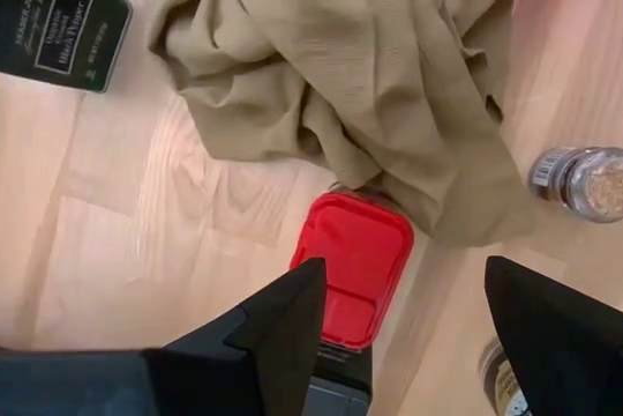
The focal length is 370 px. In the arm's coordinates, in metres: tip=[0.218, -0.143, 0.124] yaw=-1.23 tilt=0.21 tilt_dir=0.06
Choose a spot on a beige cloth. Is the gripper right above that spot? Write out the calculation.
Beige cloth: at (346, 84)
Spot straight below the gripper: (383, 239)
Offset right in the picture ≈ -0.015 m
Offset up in the picture ≈ 0.063 m
Picture right, in the arm's axes = (cos(yaw), sin(yaw)) = (cos(-1.23), sin(-1.23)) = (0.334, -0.942)
Picture up, in the arm's axes = (-sin(yaw), cos(yaw)) = (0.942, 0.334)
Move = offset right × picture right + offset up × picture up = -0.015 × (0.334, -0.942) + 0.063 × (0.942, 0.334) = (0.054, 0.035) m
New position = tip + move = (0.218, -0.143) + (0.054, 0.035) = (0.272, -0.108) m
Distance to move = √(0.054² + 0.035²) = 0.064 m
Lined up (within 0.02 m)? 0.064 ≥ 0.02, so no
